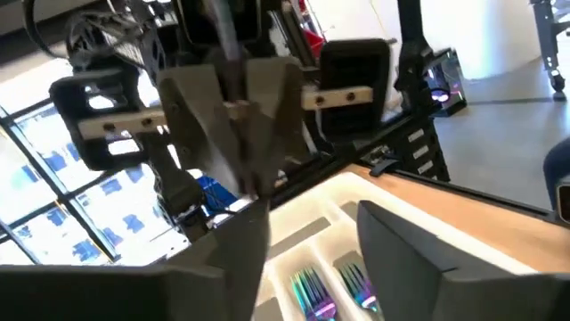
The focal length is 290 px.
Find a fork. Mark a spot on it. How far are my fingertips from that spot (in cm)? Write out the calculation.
Where the fingertips would meet: at (314, 213), depth ≈ 11.0 cm
Fork: at (317, 304), depth ≈ 31.4 cm
Forward = object depth - fingertip depth = 31.4 - 11.0 = 20.4 cm
Right of the fingertips ≈ 2.2 cm
Down from the fingertips ≈ 13.5 cm
Total distance = √(forward² + right² + down²) = √(20.4² + 2.2² + 13.5²) = 24.6 cm
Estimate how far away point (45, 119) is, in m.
2.641
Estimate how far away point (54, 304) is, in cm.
3.6
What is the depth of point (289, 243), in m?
0.474
